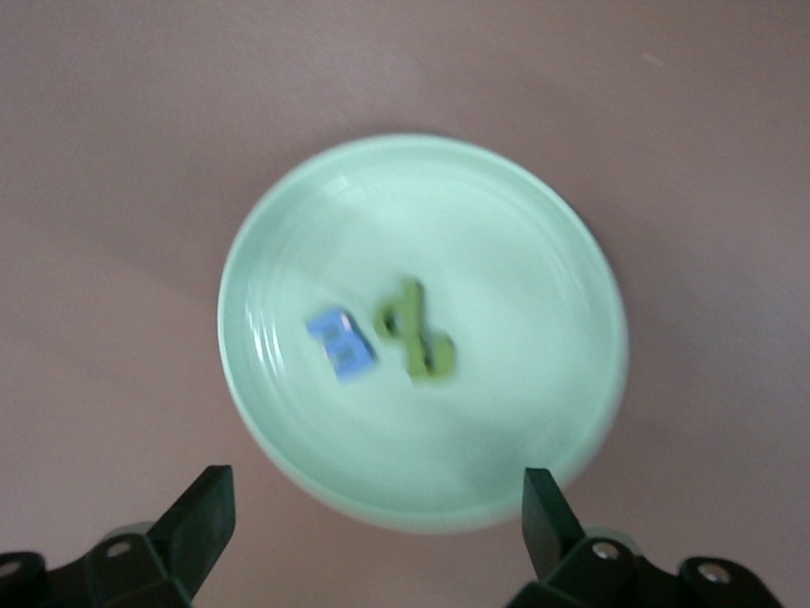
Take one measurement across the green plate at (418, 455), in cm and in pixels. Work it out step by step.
Physical size ~ 19.9 cm
Opposite edges: (253, 436), (585, 228)
Apparent size = sqrt((585 - 253)**2 + (436 - 228)**2) = 392 px
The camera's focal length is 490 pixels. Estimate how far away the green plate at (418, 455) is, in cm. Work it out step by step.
Depth = focal length * physical size / apparent size = 490 * 19.9 / 392 = 24.9 cm
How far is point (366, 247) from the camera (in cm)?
24.9
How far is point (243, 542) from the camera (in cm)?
32.3
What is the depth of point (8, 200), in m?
0.282
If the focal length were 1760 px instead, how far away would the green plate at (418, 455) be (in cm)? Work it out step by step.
Depth = focal length * physical size / apparent size = 1760 * 19.9 / 392 = 89.3 cm
